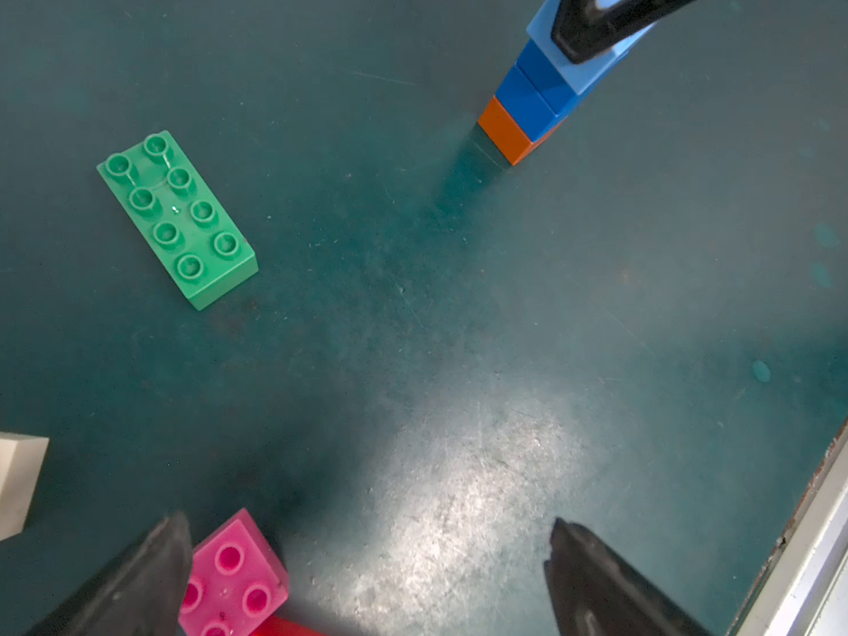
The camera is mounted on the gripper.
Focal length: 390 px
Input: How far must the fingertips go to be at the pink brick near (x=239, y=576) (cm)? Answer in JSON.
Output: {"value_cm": 6.5}
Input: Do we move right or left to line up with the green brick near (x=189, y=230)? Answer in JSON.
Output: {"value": "left"}
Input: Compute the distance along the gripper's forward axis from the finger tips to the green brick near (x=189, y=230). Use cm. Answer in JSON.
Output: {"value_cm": 9.3}
